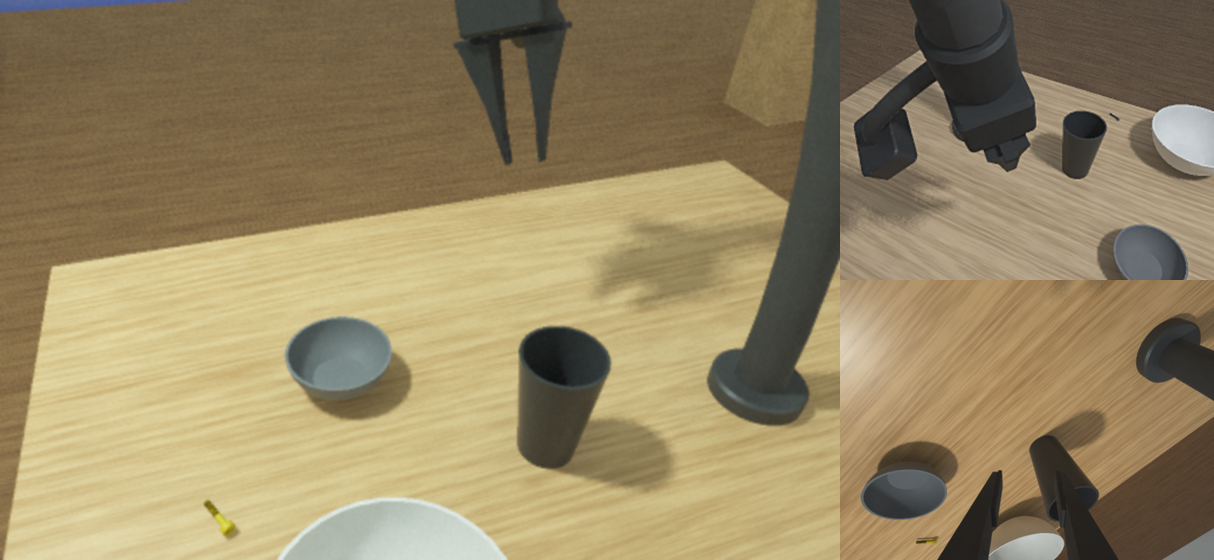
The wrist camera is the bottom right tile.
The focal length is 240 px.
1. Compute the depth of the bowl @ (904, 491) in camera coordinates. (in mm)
It's about 359 mm away.
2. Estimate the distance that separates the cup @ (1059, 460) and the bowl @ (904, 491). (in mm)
Straight line: 235 mm.
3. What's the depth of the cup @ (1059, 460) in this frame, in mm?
Its depth is about 334 mm.
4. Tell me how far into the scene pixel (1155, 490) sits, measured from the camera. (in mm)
2282 mm or so.
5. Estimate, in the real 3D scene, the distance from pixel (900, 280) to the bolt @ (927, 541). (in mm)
The distance is about 430 mm.
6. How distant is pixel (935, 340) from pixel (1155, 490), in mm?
Around 2539 mm.
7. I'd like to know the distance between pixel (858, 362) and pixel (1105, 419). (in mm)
roughly 347 mm
